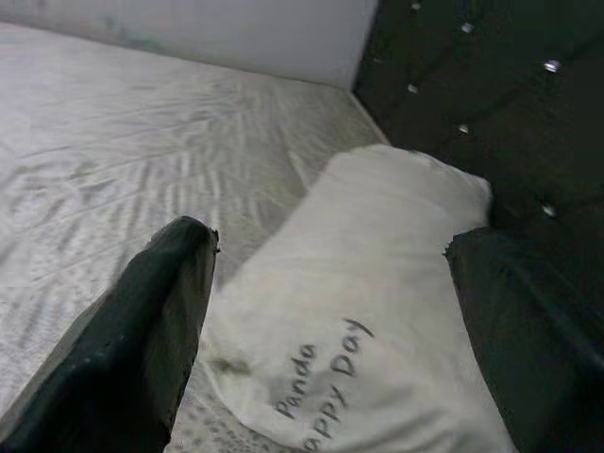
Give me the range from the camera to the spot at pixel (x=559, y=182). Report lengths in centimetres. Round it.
The camera is 63 centimetres from the spot at pixel (x=559, y=182).

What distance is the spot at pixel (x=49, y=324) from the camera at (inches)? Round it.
Close to 18 inches.

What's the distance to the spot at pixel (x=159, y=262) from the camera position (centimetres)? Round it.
That's 7 centimetres.

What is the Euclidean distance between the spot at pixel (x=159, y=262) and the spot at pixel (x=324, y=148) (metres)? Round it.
Around 0.97 metres, point to point.

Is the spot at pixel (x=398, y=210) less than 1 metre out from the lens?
Yep.

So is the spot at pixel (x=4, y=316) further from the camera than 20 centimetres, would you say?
Yep.

